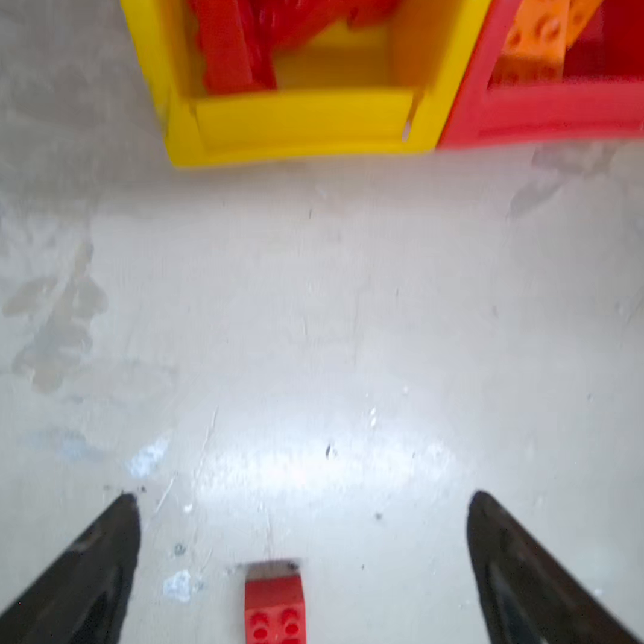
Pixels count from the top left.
to reach the red brick at column 275, row 612 the gripper should move how much each direction in its frame
Use inches.
Answer: 0.5 left / 6.0 down / 2.1 forward
